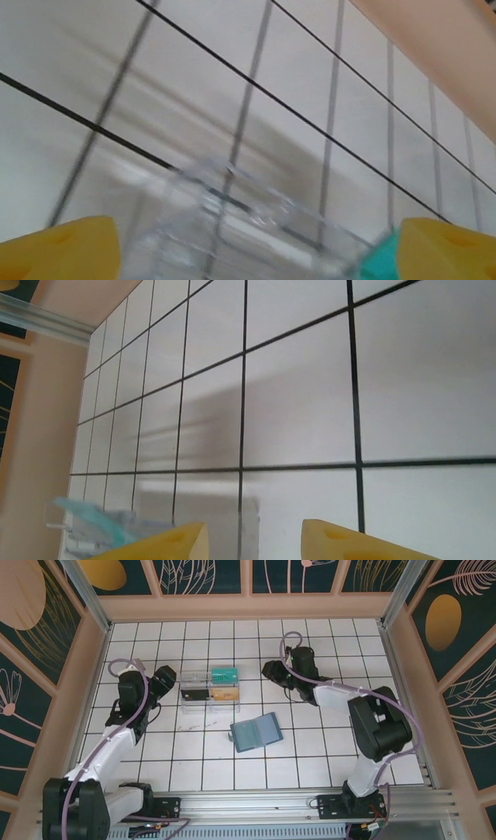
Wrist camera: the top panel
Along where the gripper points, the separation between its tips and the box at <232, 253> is 0.136 m.
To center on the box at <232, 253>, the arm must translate left.
